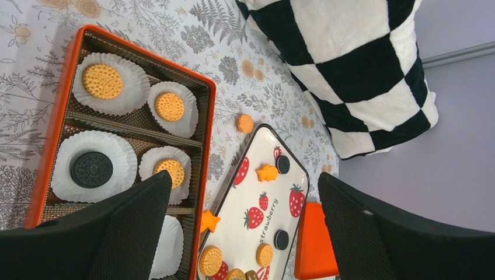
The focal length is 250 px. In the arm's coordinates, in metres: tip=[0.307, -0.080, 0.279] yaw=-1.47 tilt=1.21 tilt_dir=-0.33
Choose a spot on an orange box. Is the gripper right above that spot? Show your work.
Orange box: pixel (75, 119)
Going straight down, the gripper lands at: (99, 177)
Gap right in the image ≈ -0.040 m
Gap up in the image ≈ 0.063 m
Image right, in the arm's axes = (cos(yaw), sin(yaw)) = (cos(-1.47), sin(-1.47)) = (0.101, -0.995)
Image up, in the arm's axes = (-sin(yaw), cos(yaw)) = (0.995, 0.101)
Move = gap right × image right + gap up × image up = -0.040 × (0.101, -0.995) + 0.063 × (0.995, 0.101) = (0.059, 0.046) m
Goal = tip + move = (0.307, -0.080) + (0.059, 0.046) = (0.366, -0.034) m
Distance to move = √(0.059² + 0.046²) = 0.075 m
Lined up (within 0.02 m)? 0.075 ≥ 0.02, so no
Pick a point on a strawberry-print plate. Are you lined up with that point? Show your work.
Strawberry-print plate: pixel (260, 207)
Going straight down, the gripper lands at: (99, 177)
Gap right in the image ≈ 0.337 m
Gap up in the image ≈ -0.064 m
Image right, in the arm's axes = (cos(yaw), sin(yaw)) = (cos(-1.47), sin(-1.47)) = (0.101, -0.995)
Image up, in the arm's axes = (-sin(yaw), cos(yaw)) = (0.995, 0.101)
Move = gap right × image right + gap up × image up = 0.337 × (0.101, -0.995) + (-0.064) × (0.995, 0.101) = (-0.030, -0.342) m
Goal = tip + move = (0.307, -0.080) + (-0.030, -0.342) = (0.277, -0.422) m
Distance to move = √((-0.030)² + (-0.342)²) = 0.343 m
Lined up (within 0.02 m)? 0.343 ≥ 0.02, so no
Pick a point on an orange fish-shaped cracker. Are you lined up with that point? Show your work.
Orange fish-shaped cracker: pixel (267, 172)
Going straight down, the gripper lands at: (99, 177)
Gap right in the image ≈ 0.339 m
Gap up in the image ≈ 0.014 m
Image right, in the arm's axes = (cos(yaw), sin(yaw)) = (cos(-1.47), sin(-1.47)) = (0.101, -0.995)
Image up, in the arm's axes = (-sin(yaw), cos(yaw)) = (0.995, 0.101)
Move = gap right × image right + gap up × image up = 0.339 × (0.101, -0.995) + 0.014 × (0.995, 0.101) = (0.048, -0.336) m
Goal = tip + move = (0.307, -0.080) + (0.048, -0.336) = (0.355, -0.416) m
Distance to move = √(0.048² + (-0.336)²) = 0.339 m
Lined up (within 0.02 m)? 0.339 ≥ 0.02, so no
